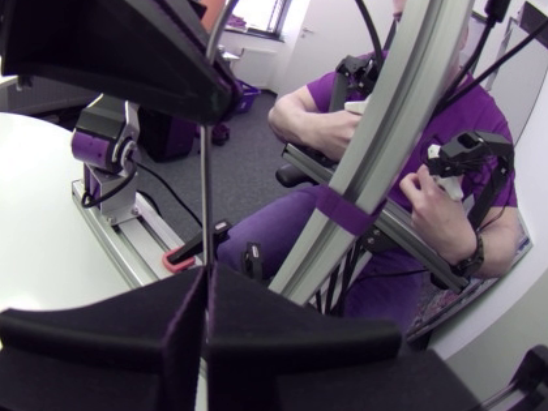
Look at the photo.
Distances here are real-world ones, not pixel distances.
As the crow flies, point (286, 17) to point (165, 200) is 323.9 centimetres.
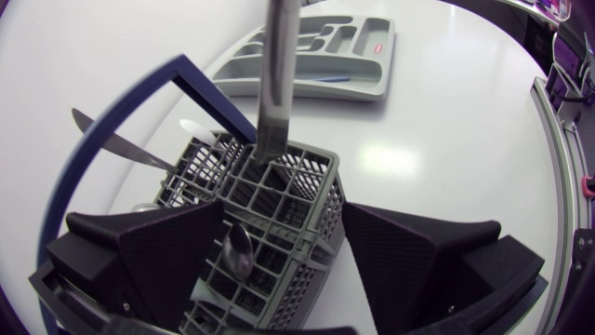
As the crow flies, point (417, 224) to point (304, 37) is 50.5 centimetres.
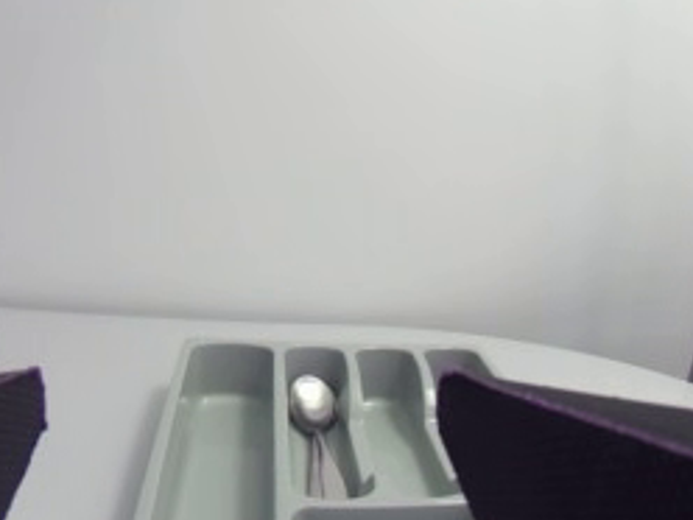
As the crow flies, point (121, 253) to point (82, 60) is 25.4 centimetres.
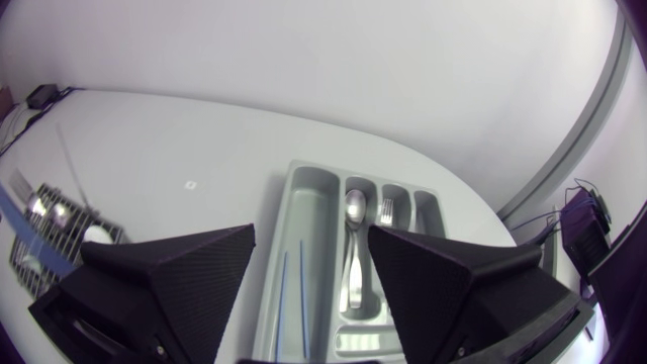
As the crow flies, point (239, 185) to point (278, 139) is 15.0 centimetres.
